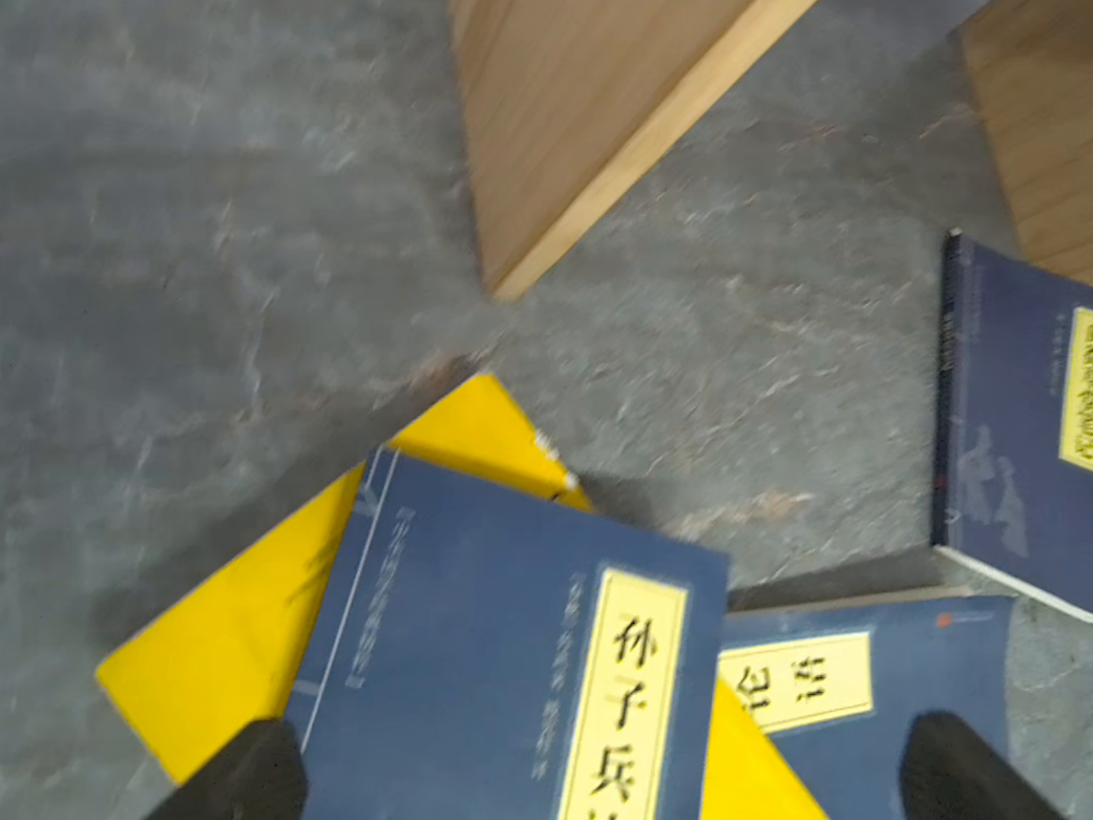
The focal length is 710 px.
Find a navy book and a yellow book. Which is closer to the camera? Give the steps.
Navy book: at (502, 698), depth ~ 22.2 cm
Yellow book: at (201, 676), depth ~ 19.9 cm
Comparison: 19.9 < 22.2
Closer: yellow book
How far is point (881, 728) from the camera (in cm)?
30.3
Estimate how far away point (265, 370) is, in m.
0.244
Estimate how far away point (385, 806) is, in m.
0.203
